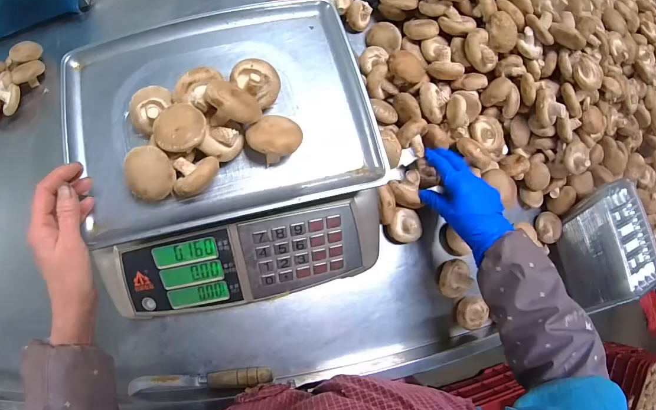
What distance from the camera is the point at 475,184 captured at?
408mm

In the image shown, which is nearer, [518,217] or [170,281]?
[170,281]

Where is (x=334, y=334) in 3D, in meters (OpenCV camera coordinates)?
(0.012, 0.175, 0.471)

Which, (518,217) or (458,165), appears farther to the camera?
(518,217)

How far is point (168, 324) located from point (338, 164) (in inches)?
11.61

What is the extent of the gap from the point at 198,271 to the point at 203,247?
0.108 feet

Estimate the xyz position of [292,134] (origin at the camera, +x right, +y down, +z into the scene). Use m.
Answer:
(-0.033, -0.067, 0.336)

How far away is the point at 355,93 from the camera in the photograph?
383mm

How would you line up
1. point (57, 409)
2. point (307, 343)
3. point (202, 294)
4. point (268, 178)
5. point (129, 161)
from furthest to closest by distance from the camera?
point (307, 343) → point (202, 294) → point (268, 178) → point (129, 161) → point (57, 409)

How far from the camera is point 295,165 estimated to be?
0.374 meters

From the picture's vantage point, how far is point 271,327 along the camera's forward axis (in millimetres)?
450

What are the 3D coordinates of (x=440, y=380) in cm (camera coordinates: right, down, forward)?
(48.3, 69.8, 130.4)

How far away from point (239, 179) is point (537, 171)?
0.458m

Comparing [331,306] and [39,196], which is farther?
[331,306]

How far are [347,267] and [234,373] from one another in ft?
0.656

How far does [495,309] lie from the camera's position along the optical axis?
0.382 meters

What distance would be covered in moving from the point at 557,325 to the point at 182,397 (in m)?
0.455

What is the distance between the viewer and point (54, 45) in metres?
0.423

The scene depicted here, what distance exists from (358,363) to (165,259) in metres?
0.294

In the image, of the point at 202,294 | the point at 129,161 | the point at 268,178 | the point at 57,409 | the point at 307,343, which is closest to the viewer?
the point at 57,409

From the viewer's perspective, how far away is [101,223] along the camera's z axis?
320 millimetres

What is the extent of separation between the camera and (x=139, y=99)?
309 mm

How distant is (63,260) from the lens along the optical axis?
226mm
